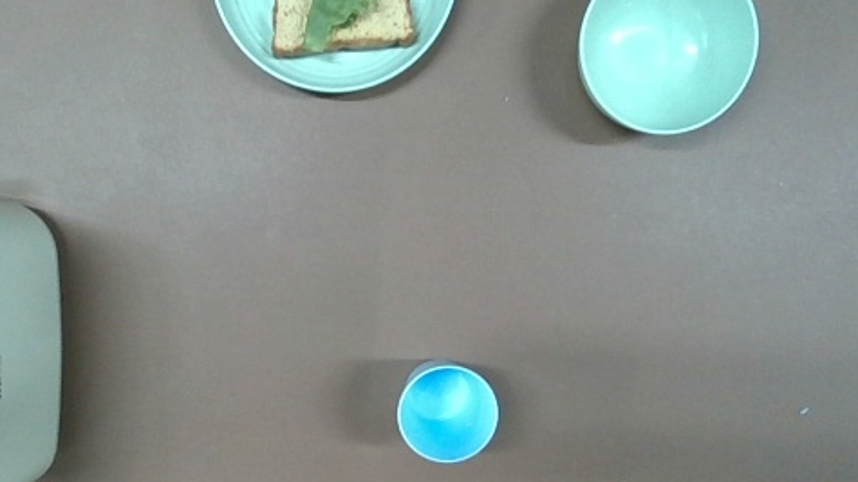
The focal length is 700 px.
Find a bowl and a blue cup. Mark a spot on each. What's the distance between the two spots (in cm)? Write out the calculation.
Bowl: pixel (671, 22), depth ~ 56.4 cm
Blue cup: pixel (447, 414), depth ~ 60.6 cm
Gap across the image ~ 36.8 cm
Depth gap = 60.6 - 56.4 = 4.2 cm
Total distance = sqrt(gap across the image**2 + depth gap**2) = sqrt(36.8**2 + 4.2**2) = 37.0 cm
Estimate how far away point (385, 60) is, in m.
0.572
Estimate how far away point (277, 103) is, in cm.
59.1
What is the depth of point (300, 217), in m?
0.604
